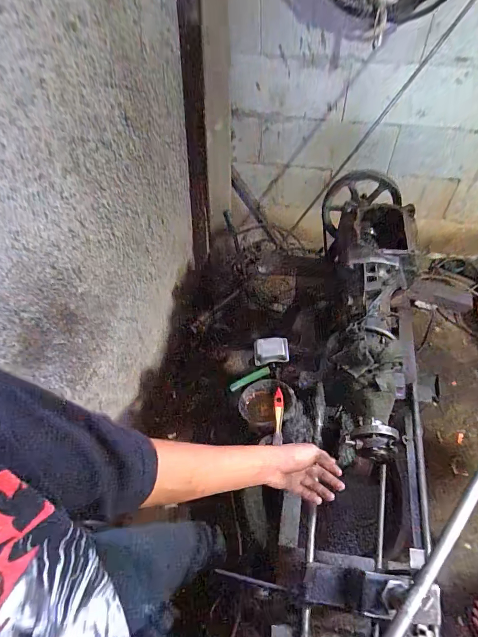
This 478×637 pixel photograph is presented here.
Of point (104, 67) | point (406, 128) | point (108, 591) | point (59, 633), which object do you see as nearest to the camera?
point (59, 633)

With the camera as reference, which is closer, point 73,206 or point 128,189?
point 73,206

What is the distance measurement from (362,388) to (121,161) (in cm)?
96.0

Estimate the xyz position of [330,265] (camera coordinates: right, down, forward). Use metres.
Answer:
(0.303, -0.150, 1.141)

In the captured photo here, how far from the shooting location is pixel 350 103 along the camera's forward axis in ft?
4.731

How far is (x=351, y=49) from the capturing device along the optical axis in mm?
1355

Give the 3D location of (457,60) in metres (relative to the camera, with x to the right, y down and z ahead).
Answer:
(0.755, -0.848, 1.292)

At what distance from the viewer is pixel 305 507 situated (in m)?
0.605

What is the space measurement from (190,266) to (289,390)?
1.121 meters

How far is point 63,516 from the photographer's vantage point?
0.280m

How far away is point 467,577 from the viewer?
1.046 metres

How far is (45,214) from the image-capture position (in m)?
0.877

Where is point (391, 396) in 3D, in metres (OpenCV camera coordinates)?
(0.304, 0.162, 0.641)

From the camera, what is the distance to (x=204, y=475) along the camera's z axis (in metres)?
0.422

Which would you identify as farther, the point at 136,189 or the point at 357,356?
the point at 136,189

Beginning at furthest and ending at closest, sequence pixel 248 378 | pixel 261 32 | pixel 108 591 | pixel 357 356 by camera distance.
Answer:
1. pixel 261 32
2. pixel 248 378
3. pixel 357 356
4. pixel 108 591

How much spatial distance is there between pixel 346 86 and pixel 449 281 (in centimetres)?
107.0

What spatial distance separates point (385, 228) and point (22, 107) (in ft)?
2.804

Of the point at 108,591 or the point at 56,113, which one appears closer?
the point at 108,591

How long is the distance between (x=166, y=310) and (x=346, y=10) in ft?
3.920

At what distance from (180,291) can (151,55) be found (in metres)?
0.803

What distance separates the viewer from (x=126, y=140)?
115.8 cm

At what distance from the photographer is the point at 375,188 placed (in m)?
1.003
